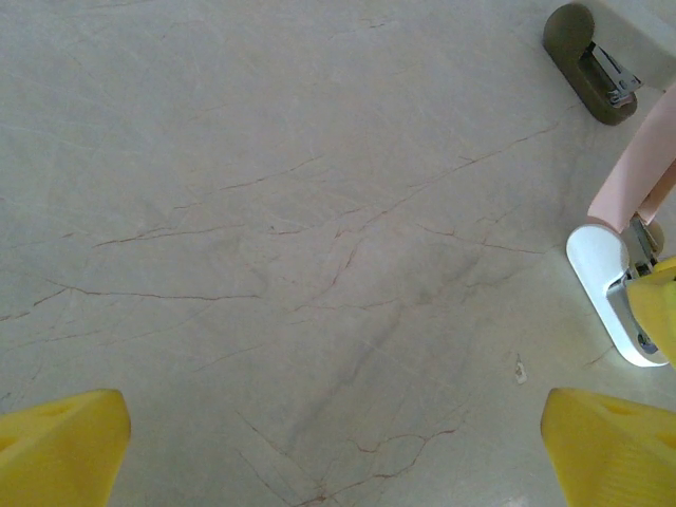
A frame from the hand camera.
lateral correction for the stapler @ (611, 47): right
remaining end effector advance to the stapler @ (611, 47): 0.16 meters
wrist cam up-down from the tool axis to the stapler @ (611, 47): up: 0.08 meters
